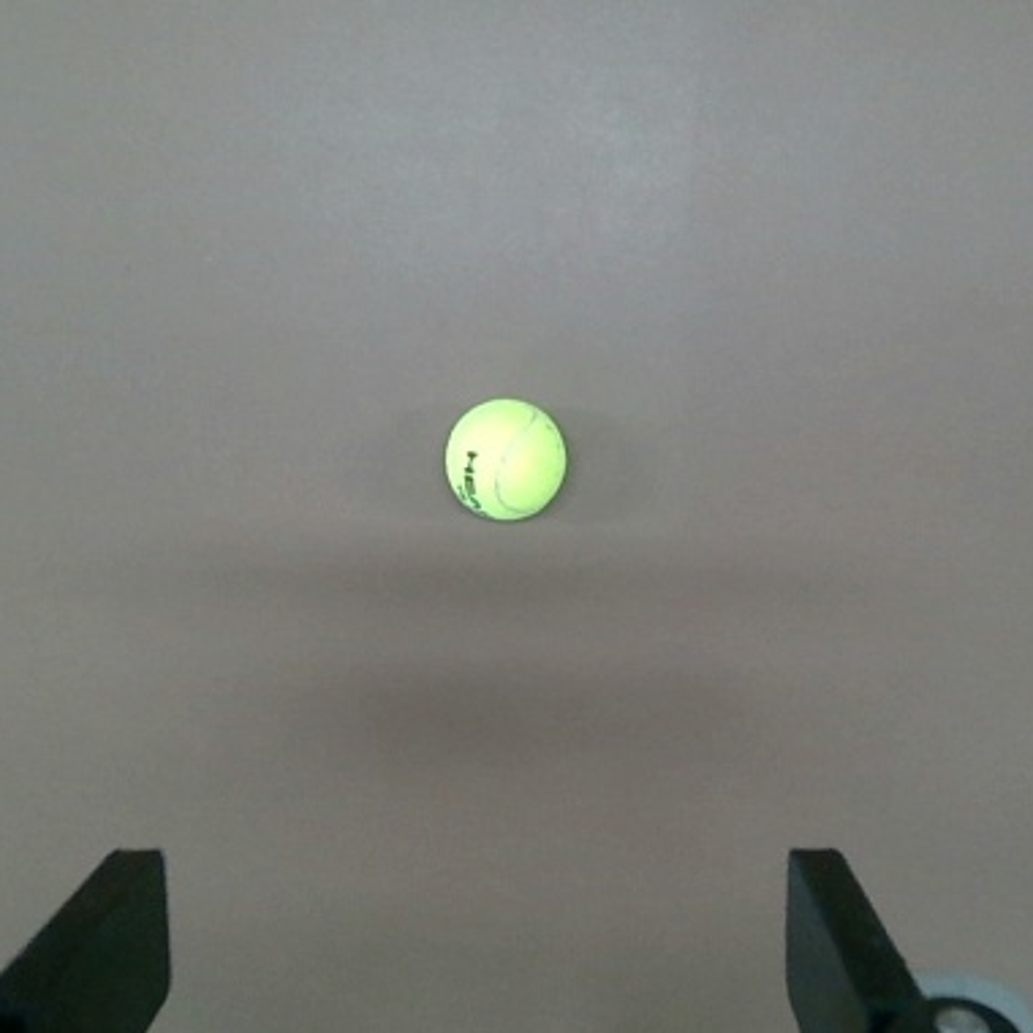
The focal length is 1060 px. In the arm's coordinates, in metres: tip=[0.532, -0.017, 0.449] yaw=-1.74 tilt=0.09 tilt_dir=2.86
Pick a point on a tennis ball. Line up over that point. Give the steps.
Tennis ball: pixel (504, 444)
Where the gripper would land: (535, 452)
Error right in the picture ≈ -0.016 m
Error up in the picture ≈ 0.006 m
Picture right, in the arm's axes = (cos(yaw), sin(yaw)) = (cos(-1.74), sin(-1.74)) = (-0.168, -0.986)
Picture up, in the arm's axes = (-sin(yaw), cos(yaw)) = (0.986, -0.168)
Move = error right × picture right + error up × picture up = -0.016 × (-0.168, -0.986) + 0.006 × (0.986, -0.168) = (0.009, 0.015) m
New position = tip + move = (0.532, -0.017) + (0.009, 0.015) = (0.541, -0.002) m
Length of the move = √(0.009² + 0.015²) = 0.017 m
Lined up before moving (within 0.02 m)? 0.017 < 0.02, so yes
